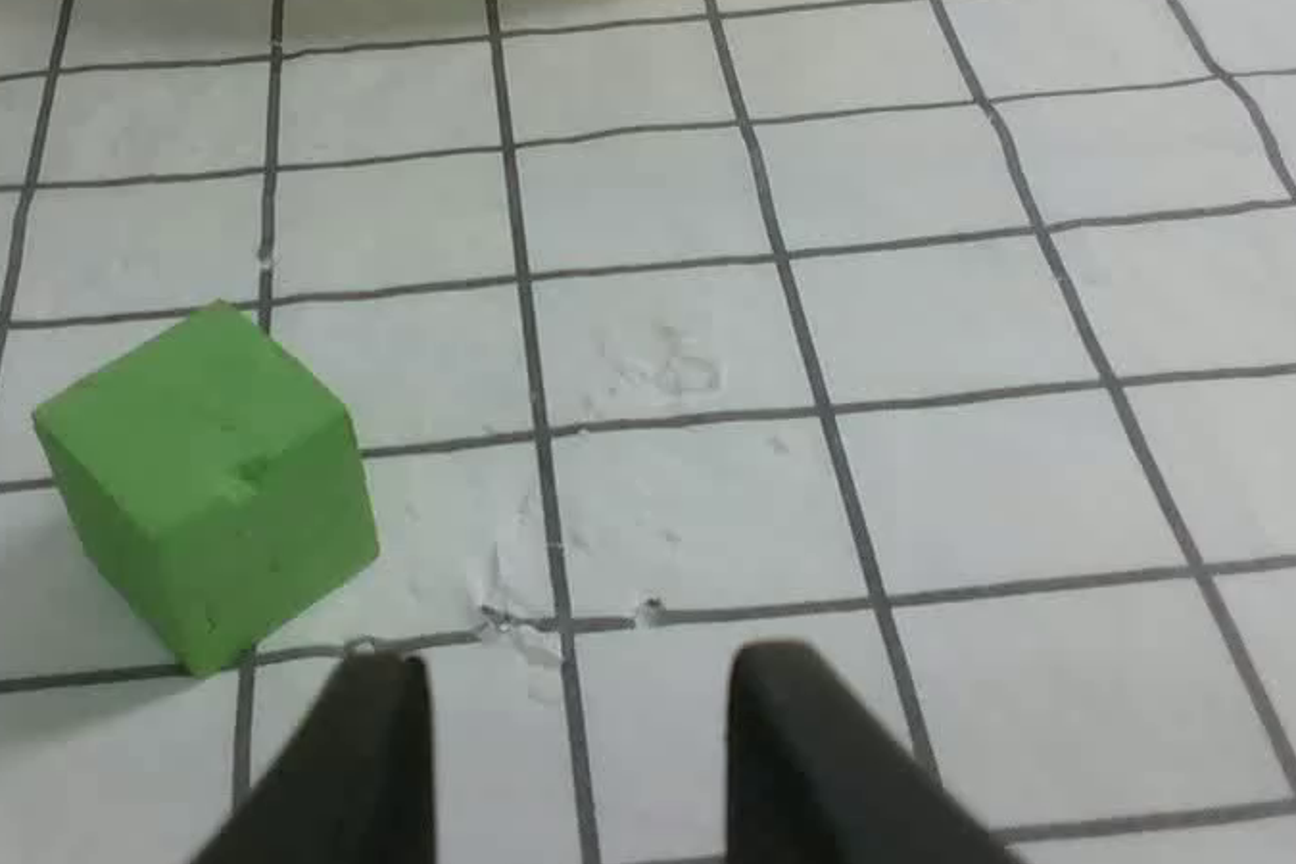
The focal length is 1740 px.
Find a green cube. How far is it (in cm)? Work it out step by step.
Location: (198, 442)
Opposite edges: (125, 353), (306, 608)
Span in pixels = √((306 - 125)² + (608 - 353)²) = 313 px
True span ≈ 4.8 cm
Distance = focal length × true span / span in pixels = 1740 × 4.8 / 313 = 26.7 cm
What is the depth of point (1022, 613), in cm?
26.0
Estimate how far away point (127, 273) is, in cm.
33.1
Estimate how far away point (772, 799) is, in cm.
9.8
